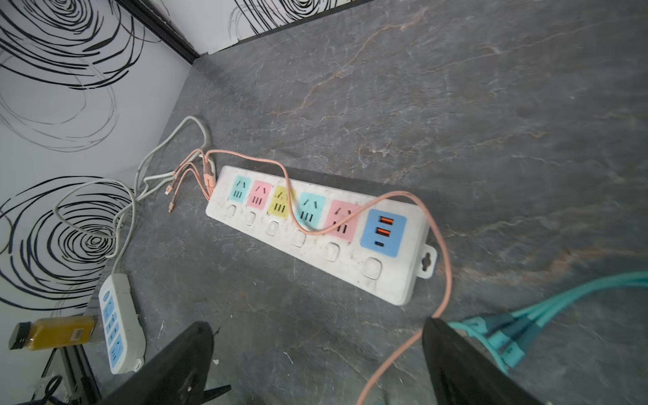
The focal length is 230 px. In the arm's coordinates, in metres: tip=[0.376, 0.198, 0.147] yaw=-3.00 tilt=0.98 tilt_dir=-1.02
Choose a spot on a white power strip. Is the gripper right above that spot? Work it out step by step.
White power strip: at (376, 252)
Where the gripper would land: (392, 315)
Offset right in the picture ~ 0.001 m
Offset up in the picture ~ 0.047 m
Picture right, in the arm's axes = (cos(yaw), sin(yaw)) = (cos(-3.00), sin(-3.00)) = (-0.990, -0.141)
Picture up, in the arm's axes = (-sin(yaw), cos(yaw)) = (0.141, -0.990)
Move = offset right * picture right + offset up * picture up = 0.001 * (-0.990, -0.141) + 0.047 * (0.141, -0.990) = (0.006, -0.047) m
New position = tip + move = (0.376, 0.198) + (0.006, -0.047) = (0.382, 0.151) m
Length of the move = sqrt(0.006**2 + (-0.047)**2) = 0.047 m
Lined up (within 0.02 m)? 0.047 >= 0.02, so no
